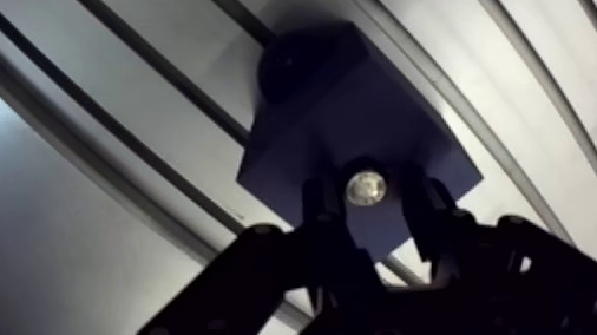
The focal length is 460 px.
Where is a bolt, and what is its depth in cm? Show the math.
Location: (365, 185)
Edge pixels: (346, 187), (387, 187)
Size in pixels = 387 - 346 = 41 px
Real size ≈ 1.7 cm
Distance = focal length · real size / size in pixels = 460 · 1.7 / 41 = 19.1 cm
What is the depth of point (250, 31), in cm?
23.3
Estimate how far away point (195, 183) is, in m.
0.265
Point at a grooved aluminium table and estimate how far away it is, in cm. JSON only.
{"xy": [525, 67], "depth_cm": 22.9}
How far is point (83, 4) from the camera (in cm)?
22.4
